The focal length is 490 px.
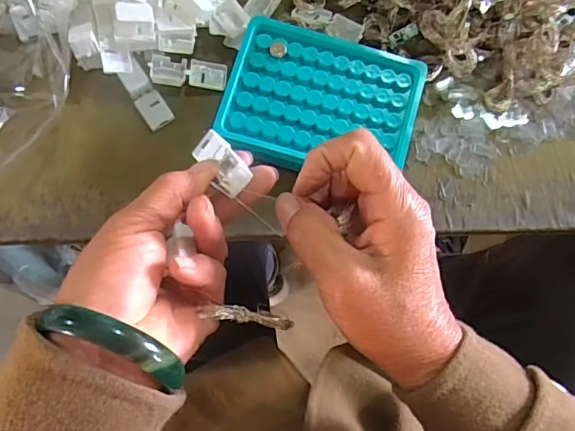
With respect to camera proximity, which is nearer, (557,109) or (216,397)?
(557,109)

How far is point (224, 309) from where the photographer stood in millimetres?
243

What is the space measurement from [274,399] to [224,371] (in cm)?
6.1

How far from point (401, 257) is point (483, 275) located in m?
0.296

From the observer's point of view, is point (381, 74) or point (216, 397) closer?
point (381, 74)

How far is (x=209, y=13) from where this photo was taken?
1.143ft

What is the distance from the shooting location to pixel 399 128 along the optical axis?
1.107ft

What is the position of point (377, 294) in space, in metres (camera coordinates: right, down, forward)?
(0.041, 0.036, 0.225)

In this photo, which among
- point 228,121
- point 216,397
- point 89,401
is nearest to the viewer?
point 89,401

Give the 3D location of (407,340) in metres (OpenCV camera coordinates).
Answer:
(0.056, 0.059, 0.232)

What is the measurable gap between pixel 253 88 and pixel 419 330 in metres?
0.199

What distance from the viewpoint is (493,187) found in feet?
1.184

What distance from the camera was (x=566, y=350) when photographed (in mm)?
415

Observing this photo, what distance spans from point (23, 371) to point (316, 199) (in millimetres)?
153

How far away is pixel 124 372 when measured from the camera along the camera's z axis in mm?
212

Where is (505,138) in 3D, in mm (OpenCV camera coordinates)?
(162, -58, 366)

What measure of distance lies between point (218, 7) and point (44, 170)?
0.560ft

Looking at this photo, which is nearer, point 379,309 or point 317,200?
point 379,309

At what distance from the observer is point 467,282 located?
0.504m

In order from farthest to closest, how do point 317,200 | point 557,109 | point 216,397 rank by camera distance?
point 216,397 → point 557,109 → point 317,200

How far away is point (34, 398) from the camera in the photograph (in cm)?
19.8

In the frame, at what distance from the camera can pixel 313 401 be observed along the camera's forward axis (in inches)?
14.85

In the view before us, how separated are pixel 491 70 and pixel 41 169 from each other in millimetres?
340
